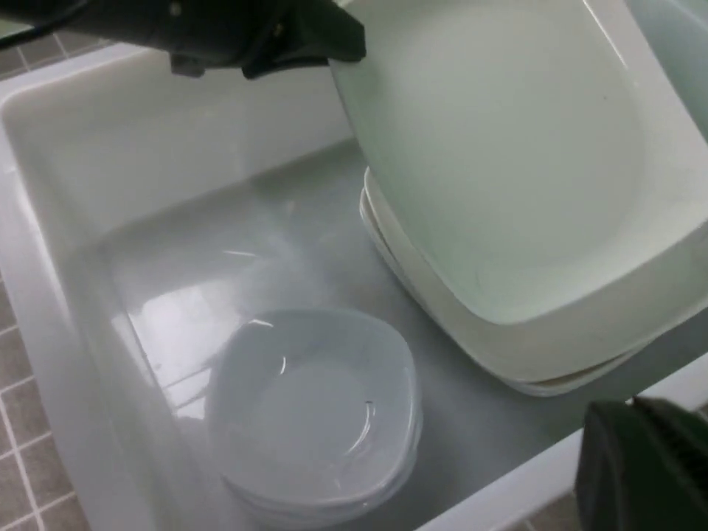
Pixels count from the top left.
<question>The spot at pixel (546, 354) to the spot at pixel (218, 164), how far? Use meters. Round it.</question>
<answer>Roughly 0.31m.</answer>
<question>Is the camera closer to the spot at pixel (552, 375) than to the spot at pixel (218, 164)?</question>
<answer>Yes.</answer>
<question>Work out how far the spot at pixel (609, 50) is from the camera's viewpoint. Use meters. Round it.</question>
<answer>Roughly 0.45m.</answer>
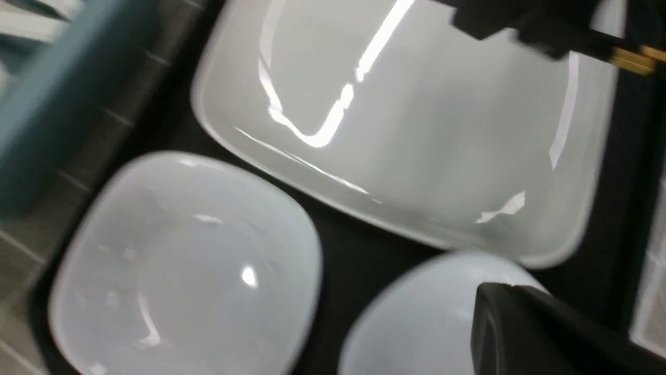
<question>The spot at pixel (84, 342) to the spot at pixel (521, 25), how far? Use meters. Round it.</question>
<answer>Roughly 0.25m.</answer>
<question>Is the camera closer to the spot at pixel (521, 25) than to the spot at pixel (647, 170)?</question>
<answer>Yes.</answer>
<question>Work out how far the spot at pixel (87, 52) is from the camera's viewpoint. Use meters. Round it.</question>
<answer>Roughly 0.23m.</answer>
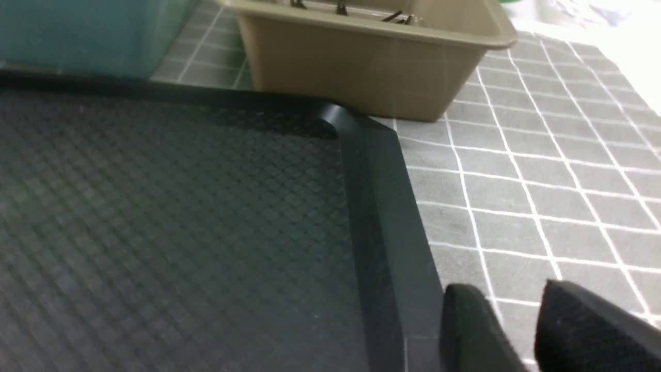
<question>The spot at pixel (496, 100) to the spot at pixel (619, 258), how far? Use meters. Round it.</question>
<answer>Roughly 0.20m.</answer>
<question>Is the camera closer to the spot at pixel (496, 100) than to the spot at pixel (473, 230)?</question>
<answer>No.</answer>
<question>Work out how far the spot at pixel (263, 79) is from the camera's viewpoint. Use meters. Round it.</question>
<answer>Roughly 0.38m.</answer>
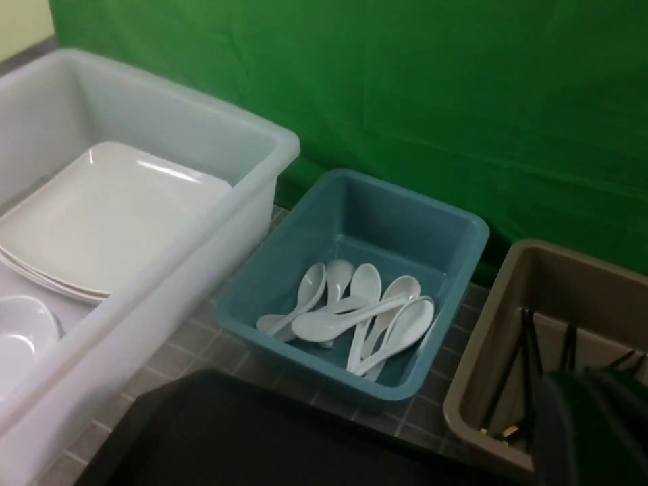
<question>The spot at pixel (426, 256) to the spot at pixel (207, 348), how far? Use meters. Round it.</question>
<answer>Roughly 0.31m.</answer>
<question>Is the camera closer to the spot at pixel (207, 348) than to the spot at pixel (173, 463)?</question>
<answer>No.</answer>
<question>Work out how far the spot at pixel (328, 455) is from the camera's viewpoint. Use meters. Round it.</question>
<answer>Roughly 0.61m.</answer>
